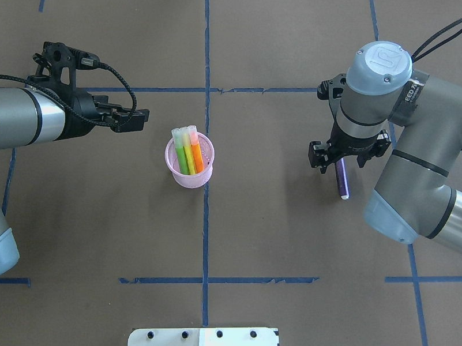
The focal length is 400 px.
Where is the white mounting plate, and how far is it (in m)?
(139, 336), 0.710 m
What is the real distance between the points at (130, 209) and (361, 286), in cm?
46.7
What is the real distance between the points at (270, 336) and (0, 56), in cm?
82.8
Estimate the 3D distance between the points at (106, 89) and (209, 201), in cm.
34.1
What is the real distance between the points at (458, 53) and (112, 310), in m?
0.930
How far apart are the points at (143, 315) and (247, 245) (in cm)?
23.0
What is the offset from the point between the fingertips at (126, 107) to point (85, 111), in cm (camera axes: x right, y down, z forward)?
-2.7, 1.6, -14.2
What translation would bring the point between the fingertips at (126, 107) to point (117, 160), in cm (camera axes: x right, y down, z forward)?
-4.5, 10.1, 12.2
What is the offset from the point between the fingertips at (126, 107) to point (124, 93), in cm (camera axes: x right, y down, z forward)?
-4.2, -4.3, 16.7
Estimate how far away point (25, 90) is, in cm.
50.9
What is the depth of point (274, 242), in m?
0.786
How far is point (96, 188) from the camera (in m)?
0.820
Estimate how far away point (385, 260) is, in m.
0.770
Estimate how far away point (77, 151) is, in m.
0.848
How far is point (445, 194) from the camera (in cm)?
51.9
